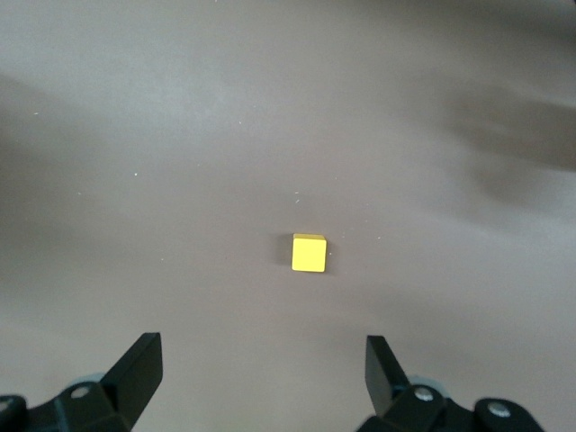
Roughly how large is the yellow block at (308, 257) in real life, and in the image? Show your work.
Physical size ≈ 5.7 cm
Endpoints: (308, 271), (310, 234)
Size in the image = √((310 − 308)² + (271 − 234)²) = 37 px
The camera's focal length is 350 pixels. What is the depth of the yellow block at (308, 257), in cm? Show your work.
Distance from the camera = focal length × physical size ÷ size in the image = 350 × 5.7 ÷ 37 = 53.9 cm
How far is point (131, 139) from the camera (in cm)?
56.3
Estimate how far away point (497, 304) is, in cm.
57.9
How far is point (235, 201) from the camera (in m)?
0.570
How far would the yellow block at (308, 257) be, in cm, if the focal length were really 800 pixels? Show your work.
Distance from the camera = focal length × physical size ÷ size in the image = 800 × 5.7 ÷ 37 = 123.2 cm
